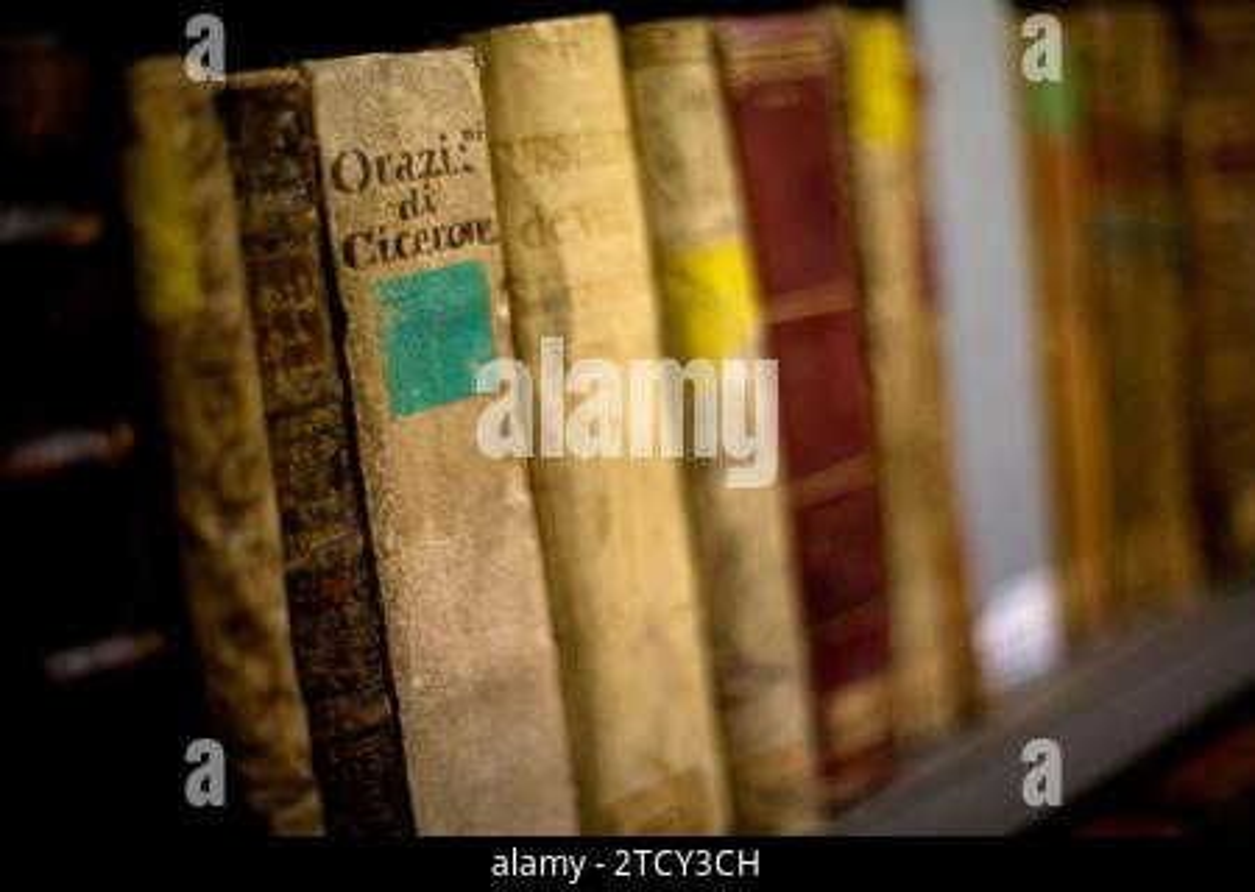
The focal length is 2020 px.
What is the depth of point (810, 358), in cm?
49.7
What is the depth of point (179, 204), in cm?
42.4
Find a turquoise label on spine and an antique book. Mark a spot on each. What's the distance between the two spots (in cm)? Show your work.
Turquoise label on spine: pixel (433, 335), depth ~ 42.8 cm
Antique book: pixel (601, 494), depth ~ 45.7 cm
Offset across the image ~ 4.9 cm
Depth offset = 45.7 - 42.8 = 2.9 cm
Total distance = sqrt(offset across the image**2 + depth offset**2) = sqrt(4.9**2 + 2.9**2) = 5.7 cm
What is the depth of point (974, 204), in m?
0.620
